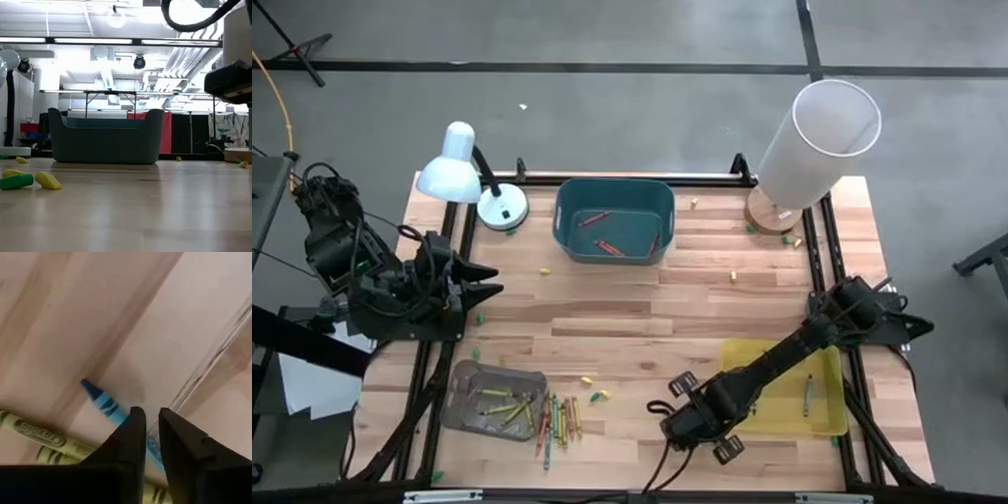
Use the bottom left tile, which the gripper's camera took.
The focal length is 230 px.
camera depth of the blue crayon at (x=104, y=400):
121 millimetres.
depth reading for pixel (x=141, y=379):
120 millimetres.
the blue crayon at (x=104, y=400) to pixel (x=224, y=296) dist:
80 millimetres.
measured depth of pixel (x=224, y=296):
108 millimetres.
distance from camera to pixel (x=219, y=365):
115 millimetres.
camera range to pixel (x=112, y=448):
66 millimetres.
